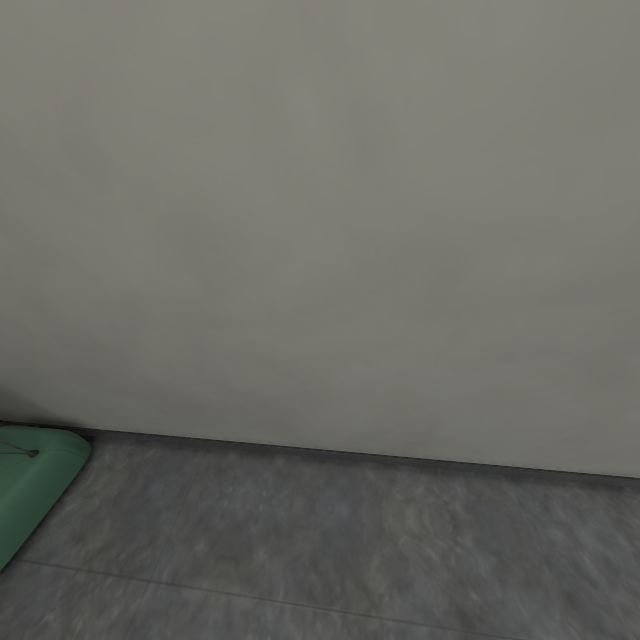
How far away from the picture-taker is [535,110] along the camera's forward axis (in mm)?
264

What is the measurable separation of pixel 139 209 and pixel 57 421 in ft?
4.534

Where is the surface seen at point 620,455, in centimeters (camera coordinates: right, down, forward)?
(103.8, 46.8, 77.7)

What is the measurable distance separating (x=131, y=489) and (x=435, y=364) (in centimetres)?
134.1

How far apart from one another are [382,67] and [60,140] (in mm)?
458

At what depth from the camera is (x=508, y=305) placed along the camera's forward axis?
17.19 inches

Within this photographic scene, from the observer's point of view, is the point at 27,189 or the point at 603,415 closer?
the point at 27,189

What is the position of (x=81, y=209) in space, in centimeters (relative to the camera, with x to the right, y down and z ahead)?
(-41.8, -19.4, 39.4)

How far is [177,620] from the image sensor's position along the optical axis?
0.710m

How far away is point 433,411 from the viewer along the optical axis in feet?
2.329

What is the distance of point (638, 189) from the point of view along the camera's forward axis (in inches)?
11.90

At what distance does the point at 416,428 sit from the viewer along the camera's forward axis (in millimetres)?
793

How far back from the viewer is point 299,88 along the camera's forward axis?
271mm

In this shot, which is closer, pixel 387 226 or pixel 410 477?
pixel 387 226

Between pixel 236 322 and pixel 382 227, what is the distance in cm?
38.1

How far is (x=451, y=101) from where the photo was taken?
266mm

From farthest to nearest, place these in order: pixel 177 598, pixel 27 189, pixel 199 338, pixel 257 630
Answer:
pixel 177 598 > pixel 257 630 > pixel 199 338 > pixel 27 189

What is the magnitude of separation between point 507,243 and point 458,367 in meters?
0.320

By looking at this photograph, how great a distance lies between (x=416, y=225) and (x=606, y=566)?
134.0 centimetres

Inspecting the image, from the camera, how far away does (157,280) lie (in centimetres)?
47.9

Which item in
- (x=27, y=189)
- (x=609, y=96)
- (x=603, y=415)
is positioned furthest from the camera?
(x=603, y=415)

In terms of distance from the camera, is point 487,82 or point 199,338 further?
point 199,338

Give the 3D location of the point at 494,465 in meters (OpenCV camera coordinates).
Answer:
(0.719, 0.600, 0.927)
